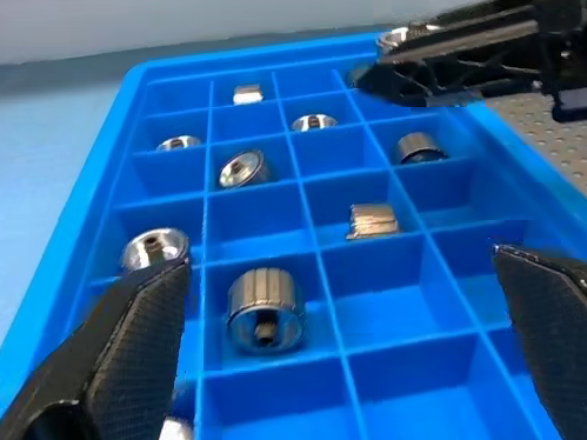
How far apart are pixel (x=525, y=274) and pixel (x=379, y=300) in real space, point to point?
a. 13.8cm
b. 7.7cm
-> a.
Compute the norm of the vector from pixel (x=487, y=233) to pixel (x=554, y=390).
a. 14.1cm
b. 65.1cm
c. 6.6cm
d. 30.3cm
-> a.
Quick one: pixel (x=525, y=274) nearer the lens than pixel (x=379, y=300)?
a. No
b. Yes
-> b.
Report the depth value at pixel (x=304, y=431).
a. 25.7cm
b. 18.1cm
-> b.
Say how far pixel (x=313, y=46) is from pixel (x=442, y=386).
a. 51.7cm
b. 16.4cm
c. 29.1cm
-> c.
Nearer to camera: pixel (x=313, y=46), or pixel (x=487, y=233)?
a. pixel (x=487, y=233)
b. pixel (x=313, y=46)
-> a.
